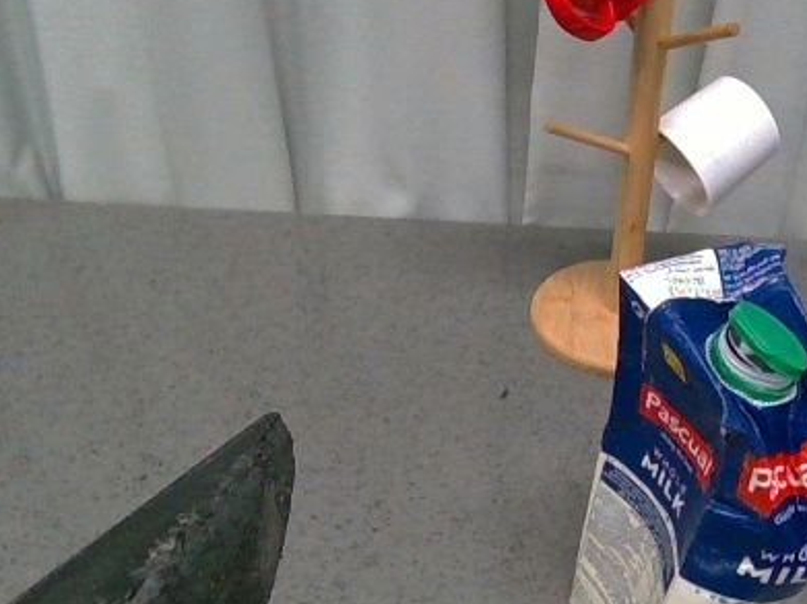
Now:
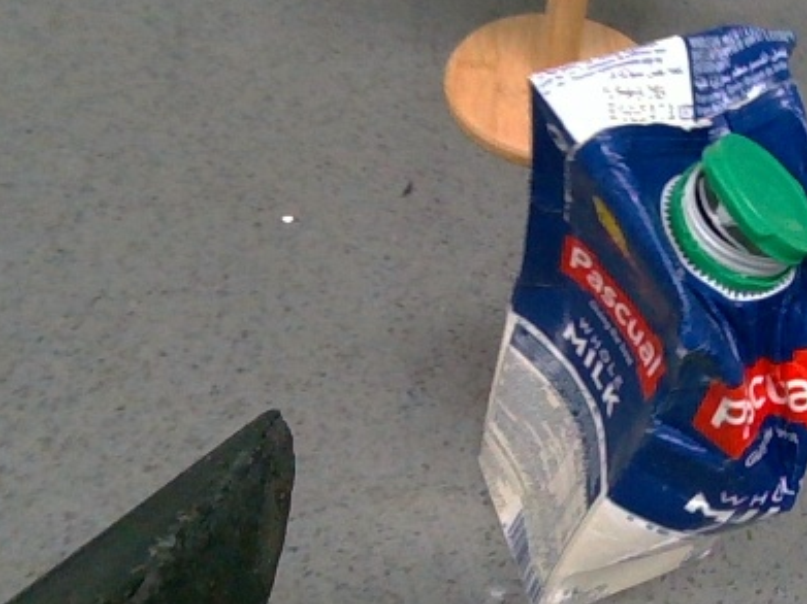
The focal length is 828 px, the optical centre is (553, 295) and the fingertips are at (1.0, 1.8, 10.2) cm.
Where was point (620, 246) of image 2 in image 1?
[680, 376]
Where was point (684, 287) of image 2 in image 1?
[722, 392]
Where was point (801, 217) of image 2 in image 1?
[795, 350]
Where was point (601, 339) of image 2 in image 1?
[669, 459]
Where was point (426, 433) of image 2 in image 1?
[525, 581]
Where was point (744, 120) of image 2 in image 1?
[755, 297]
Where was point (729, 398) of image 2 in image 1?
[758, 467]
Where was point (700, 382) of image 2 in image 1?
[738, 461]
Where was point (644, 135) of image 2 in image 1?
[692, 304]
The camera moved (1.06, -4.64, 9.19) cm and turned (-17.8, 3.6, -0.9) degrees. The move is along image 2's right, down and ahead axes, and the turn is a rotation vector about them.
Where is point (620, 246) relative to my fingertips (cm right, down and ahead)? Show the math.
Match in image 1: (680, 376)
Lens distortion: small
Corrected for the turn = (680, 376) rotated by (17.8, -3.6, 0.9) degrees = (629, 118)
Disparity in y = 118 − 246 = -128 px
Pixels from centre = 118 − 295 = -177 px
Depth = (focal length × move down − pixels from centre × move ahead) ÷ disparity = (828 × (-4.64) − (-177) × 9.19) ÷ (-128) = (-3841.92 − (-1626.63)) ÷ (-128) = -2215.29 ÷ (-128) = 17.3 cm
Right of the camera = (x − centre x) × depth ÷ focal length = (620 − 553) × 17.3 ÷ 828 = 1.4 cm
Down from the camera = (y − centre y) × depth ÷ focal length = (246 − 295) × 17.3 ÷ 828 = -1.0 cm
Offset = (right, down, depth) − fingertips = (1.4, -1.0, 17.3) − (1.0, 1.8, 10.2) = (0.4, -2.8, 7.1) cm
If I closed now, would that point be between the fingertips? no
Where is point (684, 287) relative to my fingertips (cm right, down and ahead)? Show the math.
Match in image 1: (722, 392)
Lens distortion: small
Corrected for the turn = (722, 392) rotated by (17.8, -3.6, 0.9) degrees = (670, 135)
Disparity in y = 135 − 287 = -152 px
Pixels from centre = 135 − 295 = -160 px
Depth = (focal length × move down − pixels from centre × move ahead) ÷ disparity = (828 × (-4.64) − (-160) × 9.19) ÷ (-152) = (-3841.92 − (-1470.4)) ÷ (-152) = -2371.52 ÷ (-152) = 15.6 cm
Right of the camera = (x − centre x) × depth ÷ focal length = (684 − 553) × 15.6 ÷ 828 = 2.5 cm
Down from the camera = (y − centre y) × depth ÷ focal length = (287 − 295) × 15.6 ÷ 828 = -0.2 cm
Offset = (right, down, depth) − fingertips = (2.5, -0.2, 15.6) − (1.0, 1.8, 10.2) = (1.5, -2.0, 5.4) cm
If I closed now, would that point be between the fingertips? no
